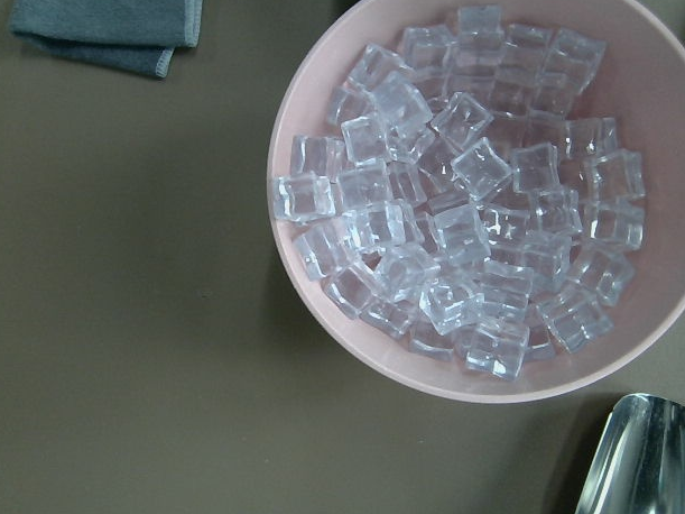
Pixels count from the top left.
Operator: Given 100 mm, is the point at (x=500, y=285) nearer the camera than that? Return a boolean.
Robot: False
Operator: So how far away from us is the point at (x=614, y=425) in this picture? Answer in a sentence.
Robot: Relative to the camera, the point at (x=614, y=425) sits at a depth of 294 mm.
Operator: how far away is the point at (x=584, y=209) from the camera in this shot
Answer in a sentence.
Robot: From where the picture was taken, the point at (x=584, y=209) is about 274 mm away.
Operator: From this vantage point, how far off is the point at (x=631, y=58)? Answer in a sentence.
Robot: In camera coordinates, the point at (x=631, y=58) has a depth of 245 mm.
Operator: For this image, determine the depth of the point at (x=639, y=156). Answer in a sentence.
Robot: The point at (x=639, y=156) lies at roughly 267 mm from the camera.
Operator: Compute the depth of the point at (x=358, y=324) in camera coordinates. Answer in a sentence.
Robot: The range from the camera to the point at (x=358, y=324) is 266 mm.
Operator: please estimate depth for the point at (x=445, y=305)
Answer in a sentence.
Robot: Relative to the camera, the point at (x=445, y=305) sits at a depth of 259 mm.
